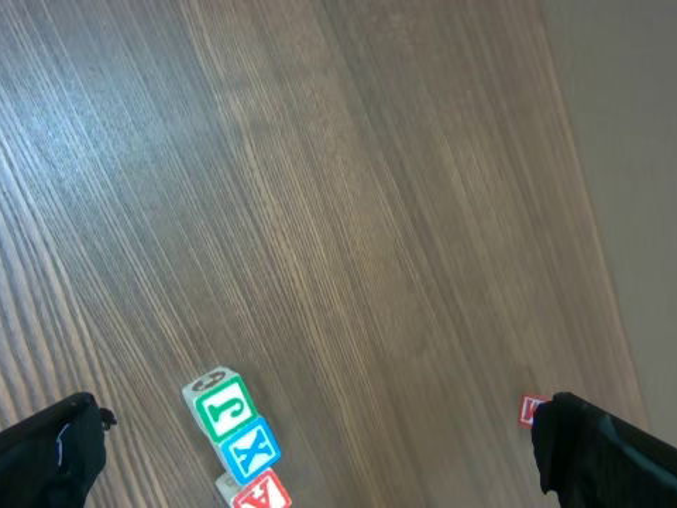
(1) the green-faced cube at (217,397), width
(in mm) Answer in JSON.
Solution: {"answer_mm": 32}
(2) Depth estimate for the green-faced cube at (217,397), please. (in mm) Answer in JSON.
Solution: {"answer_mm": 258}
